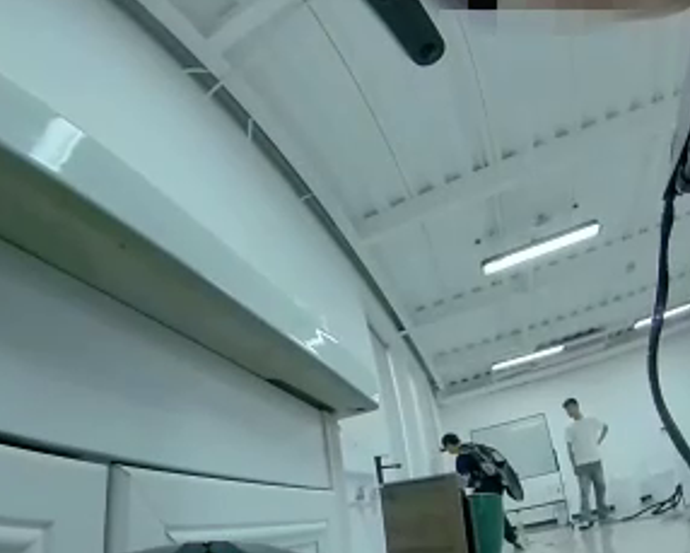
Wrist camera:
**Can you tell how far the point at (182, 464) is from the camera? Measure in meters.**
about 0.167 meters

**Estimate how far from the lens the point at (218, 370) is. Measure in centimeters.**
about 24.0 centimeters

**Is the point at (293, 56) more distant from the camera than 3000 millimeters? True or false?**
false

